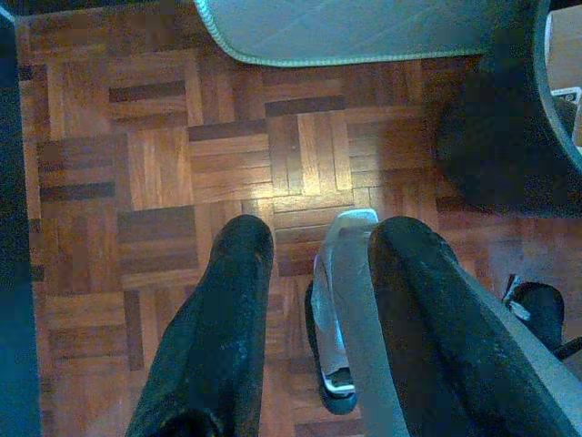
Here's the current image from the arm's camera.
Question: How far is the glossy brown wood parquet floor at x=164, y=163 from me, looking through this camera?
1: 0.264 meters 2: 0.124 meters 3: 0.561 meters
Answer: 3

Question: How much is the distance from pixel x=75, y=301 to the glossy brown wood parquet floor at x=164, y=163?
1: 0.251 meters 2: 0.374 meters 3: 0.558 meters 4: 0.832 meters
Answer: 1

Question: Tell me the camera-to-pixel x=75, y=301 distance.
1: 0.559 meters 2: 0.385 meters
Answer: 1

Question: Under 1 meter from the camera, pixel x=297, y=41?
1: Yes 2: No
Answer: 1

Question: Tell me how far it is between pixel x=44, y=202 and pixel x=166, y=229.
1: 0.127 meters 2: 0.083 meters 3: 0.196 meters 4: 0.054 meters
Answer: 3

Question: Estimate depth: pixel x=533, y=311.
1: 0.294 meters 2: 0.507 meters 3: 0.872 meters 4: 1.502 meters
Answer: 2

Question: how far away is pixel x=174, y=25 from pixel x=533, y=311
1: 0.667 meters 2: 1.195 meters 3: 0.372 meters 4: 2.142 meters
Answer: 1

